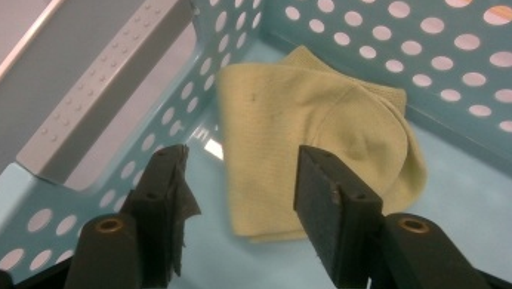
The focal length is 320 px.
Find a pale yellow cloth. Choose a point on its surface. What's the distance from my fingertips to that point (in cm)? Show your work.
Where the fingertips would meet: pixel (236, 173), depth ~ 11.2 cm
Pale yellow cloth: pixel (293, 104), depth ~ 15.7 cm
Ahead = object depth - fingertip depth = 15.7 - 11.2 = 4.5 cm
Right of the fingertips ~ 3.2 cm
Down from the fingertips ~ -3.0 cm
Straight-line distance = sqrt(ahead**2 + right**2 + down**2) = sqrt(4.5**2 + 3.2**2 + (-3.0)**2) = 6.3 cm
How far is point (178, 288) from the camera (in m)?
0.162
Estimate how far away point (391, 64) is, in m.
0.163
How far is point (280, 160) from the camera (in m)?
0.150
